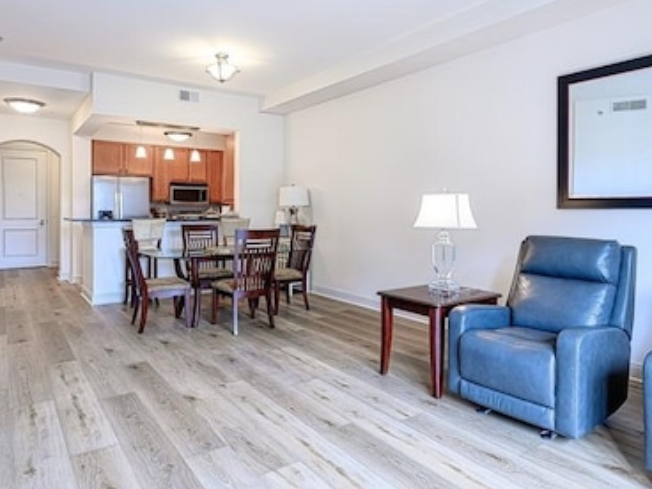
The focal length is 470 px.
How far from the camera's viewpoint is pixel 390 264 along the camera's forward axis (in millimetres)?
5054

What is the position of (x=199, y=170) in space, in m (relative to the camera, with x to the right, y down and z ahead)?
(-2.26, -1.32, 8.11)

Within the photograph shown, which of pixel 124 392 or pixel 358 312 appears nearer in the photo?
pixel 124 392

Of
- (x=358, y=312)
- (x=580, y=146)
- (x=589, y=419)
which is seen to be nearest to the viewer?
(x=589, y=419)

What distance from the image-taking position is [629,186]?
10.5 feet

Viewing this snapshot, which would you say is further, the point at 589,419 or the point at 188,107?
the point at 188,107

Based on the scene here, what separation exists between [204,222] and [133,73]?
1938 mm

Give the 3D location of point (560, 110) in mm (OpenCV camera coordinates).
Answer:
(1711, -996, 3491)

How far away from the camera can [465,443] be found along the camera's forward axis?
2408 millimetres

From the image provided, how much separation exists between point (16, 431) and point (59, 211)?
7059 millimetres

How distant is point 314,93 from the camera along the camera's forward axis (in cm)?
546

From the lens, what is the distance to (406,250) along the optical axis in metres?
4.86

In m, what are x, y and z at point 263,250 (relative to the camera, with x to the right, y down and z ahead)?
(-0.61, 0.04, 4.43)

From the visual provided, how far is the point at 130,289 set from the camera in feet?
17.7

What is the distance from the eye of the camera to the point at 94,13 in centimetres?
354

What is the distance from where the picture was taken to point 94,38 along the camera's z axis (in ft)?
13.4

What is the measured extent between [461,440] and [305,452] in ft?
2.56

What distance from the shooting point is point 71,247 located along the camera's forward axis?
7144 millimetres

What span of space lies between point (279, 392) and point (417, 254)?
2.28 m

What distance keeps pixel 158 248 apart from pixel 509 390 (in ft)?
13.7

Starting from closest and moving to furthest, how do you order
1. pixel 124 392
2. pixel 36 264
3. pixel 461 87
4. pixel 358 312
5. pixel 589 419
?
pixel 589 419
pixel 124 392
pixel 461 87
pixel 358 312
pixel 36 264

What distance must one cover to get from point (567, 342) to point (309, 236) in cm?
324

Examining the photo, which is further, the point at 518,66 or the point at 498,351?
the point at 518,66
